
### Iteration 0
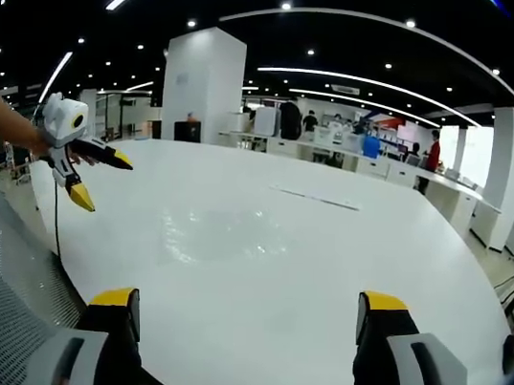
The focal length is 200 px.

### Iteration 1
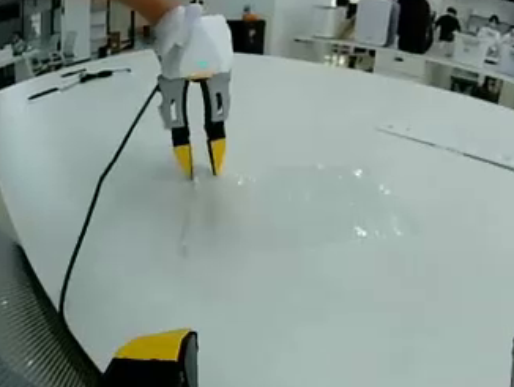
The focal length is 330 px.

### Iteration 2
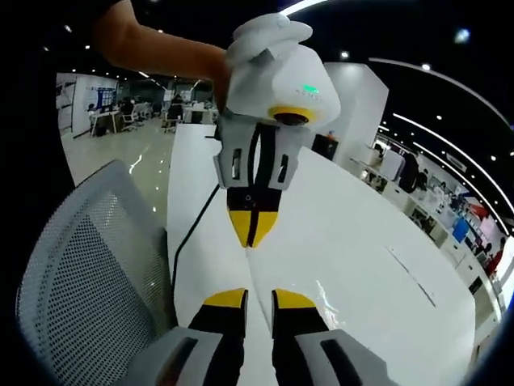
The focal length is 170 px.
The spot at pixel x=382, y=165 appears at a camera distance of 77.8 inches.
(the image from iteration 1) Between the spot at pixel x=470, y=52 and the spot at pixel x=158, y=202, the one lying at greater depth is the spot at pixel x=470, y=52.
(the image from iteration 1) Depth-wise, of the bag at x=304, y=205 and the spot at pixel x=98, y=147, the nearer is the bag at x=304, y=205.
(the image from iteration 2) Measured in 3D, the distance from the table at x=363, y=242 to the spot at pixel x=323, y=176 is 20.1 inches.
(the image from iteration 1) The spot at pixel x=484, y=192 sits 15.5 inches from the camera.
